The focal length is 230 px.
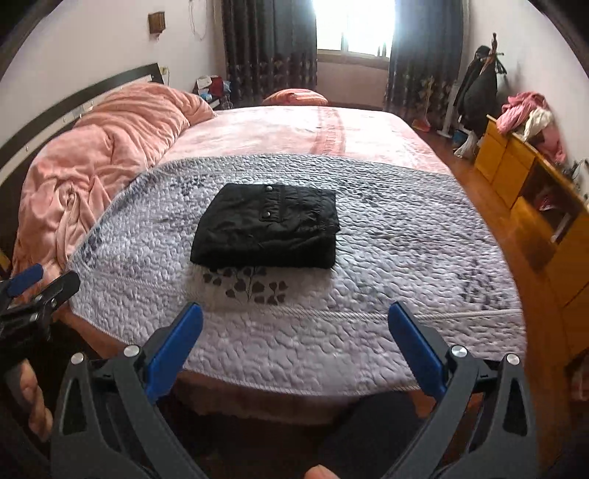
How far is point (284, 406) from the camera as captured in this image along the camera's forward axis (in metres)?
0.370

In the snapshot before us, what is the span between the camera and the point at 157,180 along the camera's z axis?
76.4 cm

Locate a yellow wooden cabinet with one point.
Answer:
(530, 184)

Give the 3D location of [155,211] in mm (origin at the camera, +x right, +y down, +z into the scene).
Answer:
(-472, -101, 648)

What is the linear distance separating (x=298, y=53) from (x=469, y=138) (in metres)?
2.467

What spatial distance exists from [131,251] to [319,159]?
73.9cm

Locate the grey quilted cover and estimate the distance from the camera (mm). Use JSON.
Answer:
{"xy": [387, 258], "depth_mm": 517}

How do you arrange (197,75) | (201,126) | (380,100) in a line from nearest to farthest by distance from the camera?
(201,126), (197,75), (380,100)

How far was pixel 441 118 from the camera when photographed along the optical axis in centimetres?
258.4

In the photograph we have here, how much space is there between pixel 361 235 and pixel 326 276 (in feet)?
0.531

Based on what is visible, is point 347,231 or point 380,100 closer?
point 347,231

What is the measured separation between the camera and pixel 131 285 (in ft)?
1.542

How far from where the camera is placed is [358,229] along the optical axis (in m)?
0.579

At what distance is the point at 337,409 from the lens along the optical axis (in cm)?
35.7

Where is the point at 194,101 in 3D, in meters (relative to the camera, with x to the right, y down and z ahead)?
(-0.704, -0.964, 1.229)

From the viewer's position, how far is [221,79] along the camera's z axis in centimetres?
209.8

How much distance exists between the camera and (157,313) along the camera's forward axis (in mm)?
431

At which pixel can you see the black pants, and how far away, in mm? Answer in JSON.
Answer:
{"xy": [267, 227], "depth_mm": 477}

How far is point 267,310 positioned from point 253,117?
129.2cm

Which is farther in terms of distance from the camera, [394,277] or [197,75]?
[197,75]
